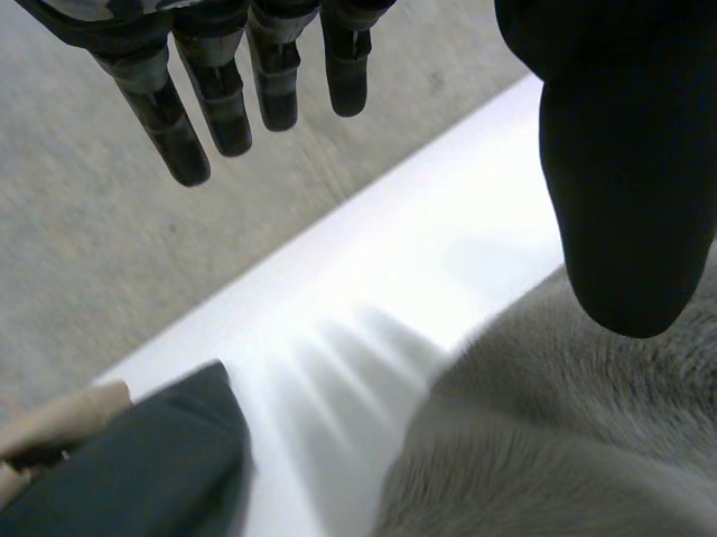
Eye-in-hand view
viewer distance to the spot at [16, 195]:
47.2 centimeters
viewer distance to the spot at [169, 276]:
55.2 centimeters
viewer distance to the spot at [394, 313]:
29.9 centimeters
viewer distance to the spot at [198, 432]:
22.6 centimeters
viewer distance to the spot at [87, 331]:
52.9 centimeters
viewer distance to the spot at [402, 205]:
47.3 centimeters
